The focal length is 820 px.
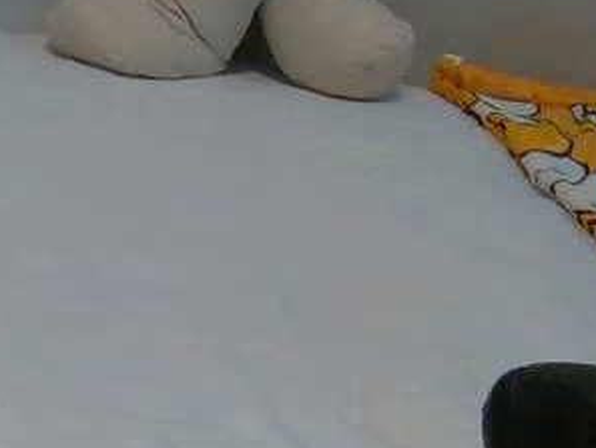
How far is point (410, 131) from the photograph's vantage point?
99.7 cm

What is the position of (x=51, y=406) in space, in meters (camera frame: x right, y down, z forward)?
(-0.126, 0.093, 0.400)

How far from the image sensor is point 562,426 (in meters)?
0.090

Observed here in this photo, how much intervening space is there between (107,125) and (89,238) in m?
0.259

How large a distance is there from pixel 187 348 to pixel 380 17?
2.287 feet

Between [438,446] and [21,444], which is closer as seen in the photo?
[21,444]

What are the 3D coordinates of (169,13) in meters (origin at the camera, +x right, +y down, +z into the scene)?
(-0.159, -0.256, 1.023)

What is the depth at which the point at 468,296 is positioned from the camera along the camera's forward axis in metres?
0.633

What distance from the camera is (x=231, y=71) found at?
1.113 metres

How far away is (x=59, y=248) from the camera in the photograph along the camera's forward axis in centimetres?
56.8

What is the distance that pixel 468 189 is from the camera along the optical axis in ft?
2.802

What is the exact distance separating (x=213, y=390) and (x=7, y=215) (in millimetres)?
250

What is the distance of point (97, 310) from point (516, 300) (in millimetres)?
320

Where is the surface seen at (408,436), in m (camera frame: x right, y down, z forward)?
(0.059, 0.116, 0.447)

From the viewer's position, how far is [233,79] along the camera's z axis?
108.1cm

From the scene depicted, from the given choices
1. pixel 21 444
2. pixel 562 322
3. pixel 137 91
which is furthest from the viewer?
pixel 137 91

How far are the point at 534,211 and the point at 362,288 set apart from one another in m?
0.288

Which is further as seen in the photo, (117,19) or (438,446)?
(117,19)

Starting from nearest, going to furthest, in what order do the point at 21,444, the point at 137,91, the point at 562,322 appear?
the point at 21,444
the point at 562,322
the point at 137,91

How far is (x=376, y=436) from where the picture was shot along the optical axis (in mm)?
441

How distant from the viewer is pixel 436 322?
58.4 centimetres

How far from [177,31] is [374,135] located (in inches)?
10.94

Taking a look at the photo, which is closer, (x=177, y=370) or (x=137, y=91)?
(x=177, y=370)
